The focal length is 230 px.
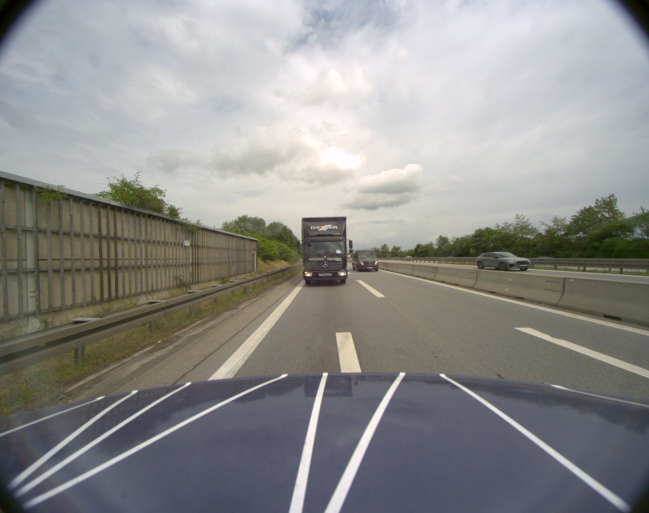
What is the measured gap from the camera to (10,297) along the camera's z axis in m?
3.98

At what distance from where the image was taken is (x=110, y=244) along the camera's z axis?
5.80 m

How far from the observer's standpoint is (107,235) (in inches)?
226

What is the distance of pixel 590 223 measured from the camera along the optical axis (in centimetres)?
4088

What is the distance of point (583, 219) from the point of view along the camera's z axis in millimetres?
41643

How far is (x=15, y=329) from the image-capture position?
4.04m

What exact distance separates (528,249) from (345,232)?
61.2 m

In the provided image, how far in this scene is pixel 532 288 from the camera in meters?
7.06

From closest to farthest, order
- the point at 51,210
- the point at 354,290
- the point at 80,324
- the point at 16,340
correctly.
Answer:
1. the point at 16,340
2. the point at 51,210
3. the point at 80,324
4. the point at 354,290

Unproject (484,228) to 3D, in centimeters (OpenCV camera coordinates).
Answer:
(5170, -988, 7414)

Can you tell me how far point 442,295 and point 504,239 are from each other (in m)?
69.4

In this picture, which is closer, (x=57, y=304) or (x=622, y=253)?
(x=57, y=304)

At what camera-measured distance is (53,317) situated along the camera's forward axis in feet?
14.9

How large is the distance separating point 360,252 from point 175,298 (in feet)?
62.9

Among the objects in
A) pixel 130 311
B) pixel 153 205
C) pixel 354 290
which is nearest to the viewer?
pixel 130 311

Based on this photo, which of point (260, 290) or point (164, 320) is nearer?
point (164, 320)

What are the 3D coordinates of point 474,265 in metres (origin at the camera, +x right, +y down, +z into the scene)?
(14.22, 0.61, 21.81)

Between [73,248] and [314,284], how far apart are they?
10.0 metres

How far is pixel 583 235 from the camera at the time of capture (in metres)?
41.4

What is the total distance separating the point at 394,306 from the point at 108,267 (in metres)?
7.97

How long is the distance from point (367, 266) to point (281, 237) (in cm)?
3566

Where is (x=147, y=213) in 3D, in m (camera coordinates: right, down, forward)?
(-5.52, -1.42, 7.06)

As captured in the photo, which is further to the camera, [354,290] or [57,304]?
[354,290]
